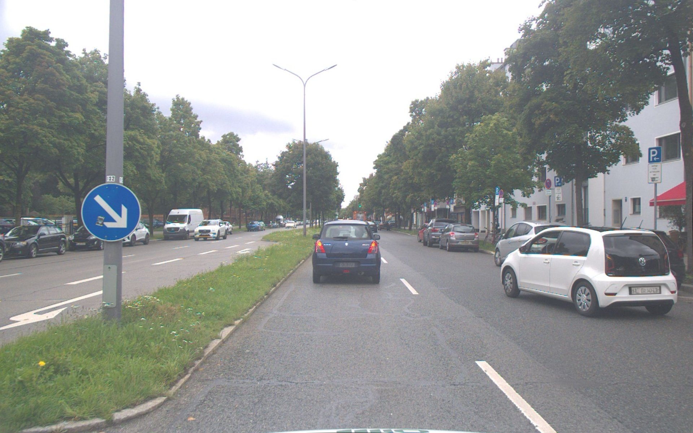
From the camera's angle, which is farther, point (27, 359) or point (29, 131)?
point (29, 131)

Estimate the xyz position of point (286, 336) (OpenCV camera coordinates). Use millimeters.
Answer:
(-870, 1544, 7673)

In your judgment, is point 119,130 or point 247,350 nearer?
point 247,350

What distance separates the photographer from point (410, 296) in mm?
12147

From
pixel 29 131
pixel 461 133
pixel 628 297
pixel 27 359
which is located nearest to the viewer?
pixel 27 359

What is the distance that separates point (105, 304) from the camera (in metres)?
10.5

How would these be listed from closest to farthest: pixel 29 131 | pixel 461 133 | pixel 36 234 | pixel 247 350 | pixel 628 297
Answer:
pixel 36 234
pixel 247 350
pixel 628 297
pixel 29 131
pixel 461 133

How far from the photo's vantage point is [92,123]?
32874 millimetres

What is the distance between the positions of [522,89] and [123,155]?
2435 cm

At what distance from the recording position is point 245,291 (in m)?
10.4

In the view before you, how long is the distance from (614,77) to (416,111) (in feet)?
138

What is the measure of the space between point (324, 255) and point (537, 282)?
15.9ft

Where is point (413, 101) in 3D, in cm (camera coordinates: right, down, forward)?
(584, -1013, 5571)

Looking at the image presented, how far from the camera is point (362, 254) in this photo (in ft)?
44.3

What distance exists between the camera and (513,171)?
32.8 meters

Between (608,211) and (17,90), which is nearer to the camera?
(17,90)

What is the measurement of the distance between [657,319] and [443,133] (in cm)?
2948

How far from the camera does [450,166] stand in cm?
3942

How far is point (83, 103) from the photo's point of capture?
3130 cm

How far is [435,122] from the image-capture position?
39.6m

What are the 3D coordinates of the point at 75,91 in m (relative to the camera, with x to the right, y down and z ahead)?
(-15.55, -6.54, 32.79)

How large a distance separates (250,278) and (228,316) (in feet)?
14.5

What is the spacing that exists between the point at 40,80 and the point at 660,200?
98.8ft
